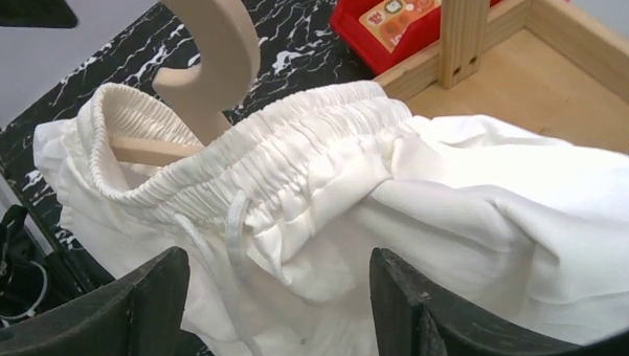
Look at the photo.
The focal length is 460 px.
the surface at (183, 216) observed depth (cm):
18.3
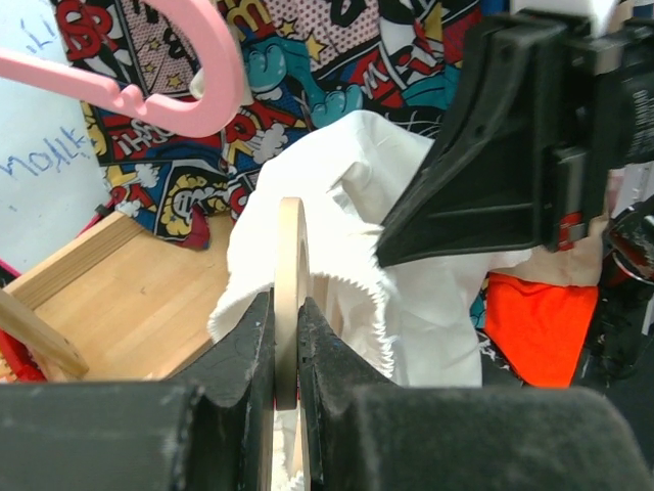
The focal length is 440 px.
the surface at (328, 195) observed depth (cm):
26.5
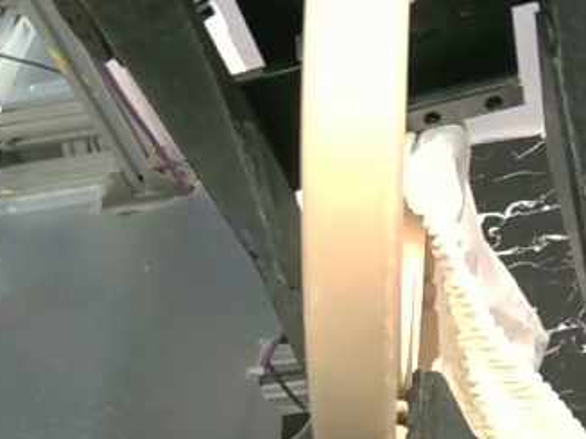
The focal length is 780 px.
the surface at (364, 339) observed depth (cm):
7.0
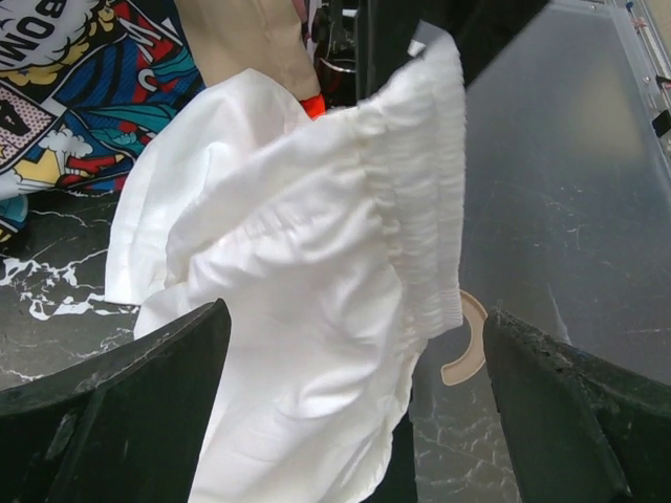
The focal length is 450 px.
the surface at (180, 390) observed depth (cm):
11.1
